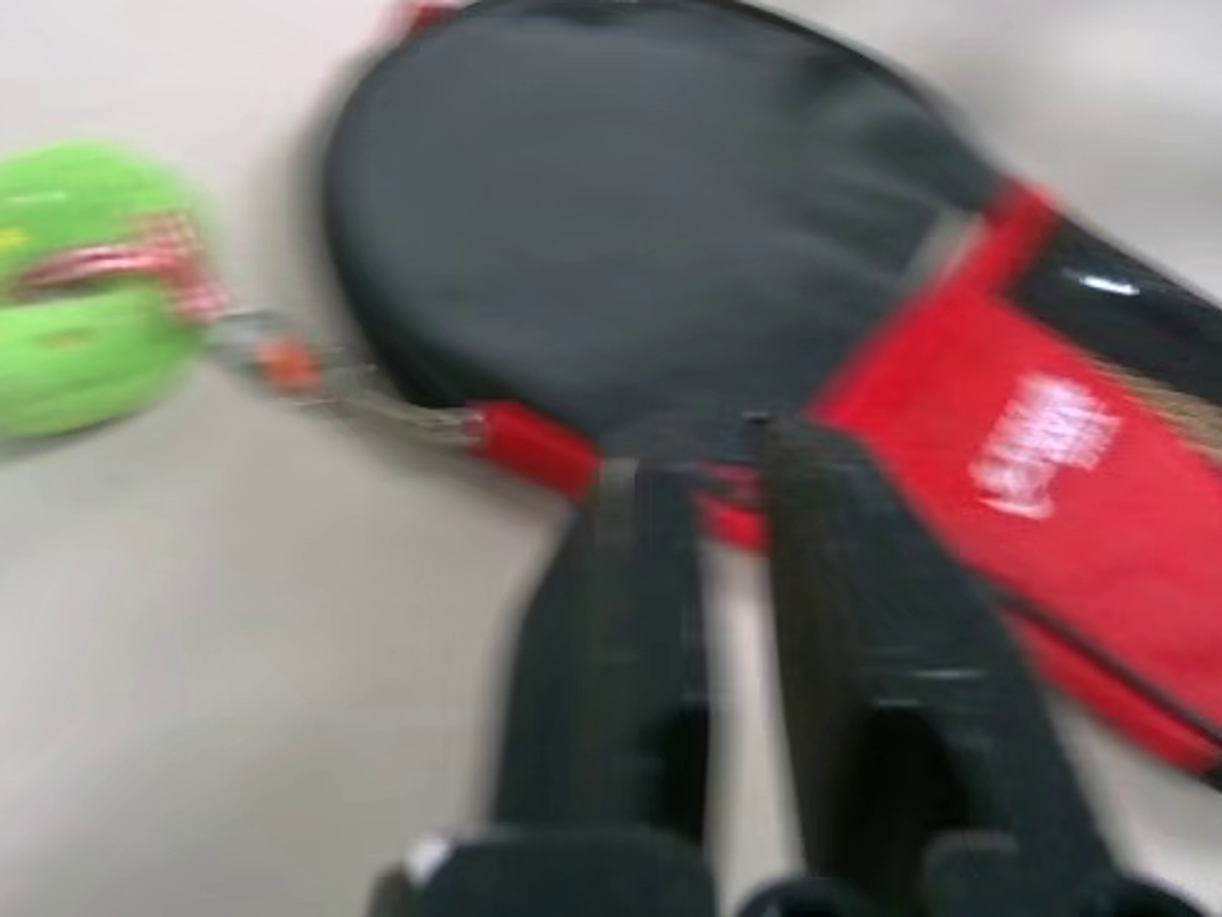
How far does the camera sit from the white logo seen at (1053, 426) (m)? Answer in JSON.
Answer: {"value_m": 0.201}
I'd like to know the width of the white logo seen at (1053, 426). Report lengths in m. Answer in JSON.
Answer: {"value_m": 0.016}
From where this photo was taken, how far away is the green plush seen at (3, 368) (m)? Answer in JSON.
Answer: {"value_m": 0.181}
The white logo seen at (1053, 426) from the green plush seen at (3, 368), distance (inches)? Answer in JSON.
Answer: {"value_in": 8.0}
